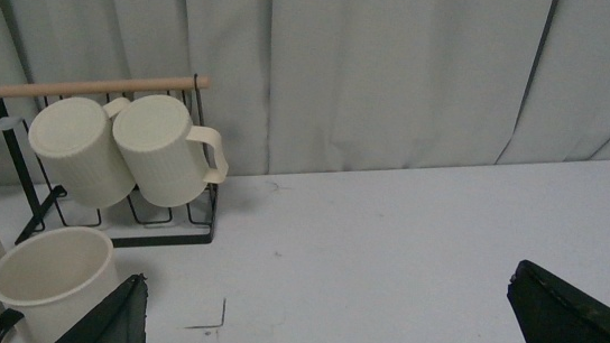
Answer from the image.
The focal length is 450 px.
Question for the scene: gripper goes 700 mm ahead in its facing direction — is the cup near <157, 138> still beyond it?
Nope.
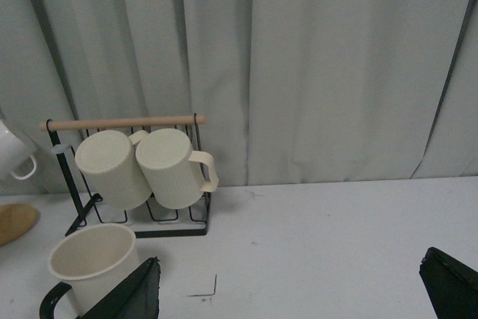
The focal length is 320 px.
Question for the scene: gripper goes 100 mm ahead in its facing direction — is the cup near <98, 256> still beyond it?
Yep.
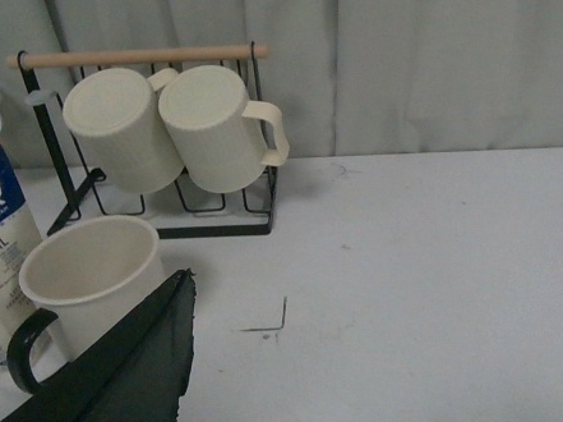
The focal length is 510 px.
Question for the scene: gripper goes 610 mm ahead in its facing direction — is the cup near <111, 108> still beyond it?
Nope.
